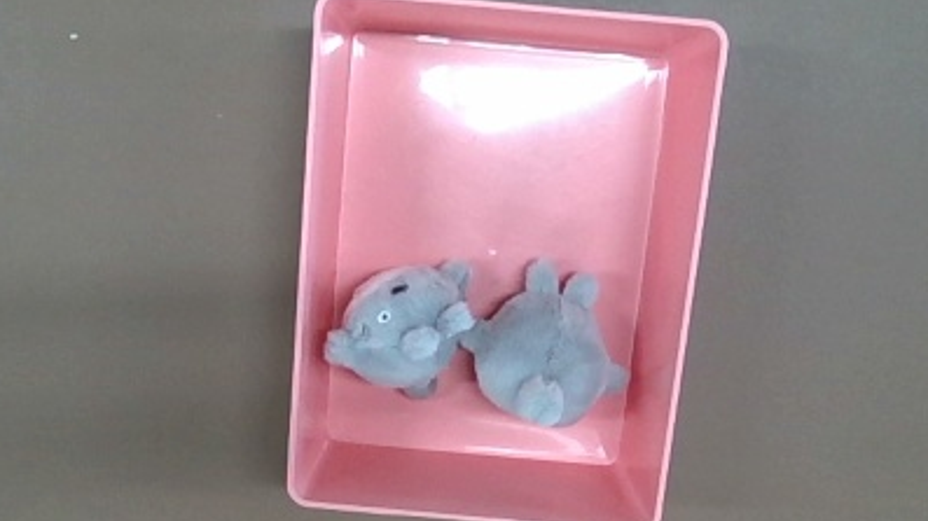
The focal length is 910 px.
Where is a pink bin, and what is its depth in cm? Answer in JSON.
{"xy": [499, 136], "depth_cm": 63.2}
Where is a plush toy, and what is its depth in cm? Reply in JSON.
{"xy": [410, 316], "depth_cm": 58.7}
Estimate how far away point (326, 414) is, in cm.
67.6
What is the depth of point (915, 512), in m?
0.68
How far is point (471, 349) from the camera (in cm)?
63.0
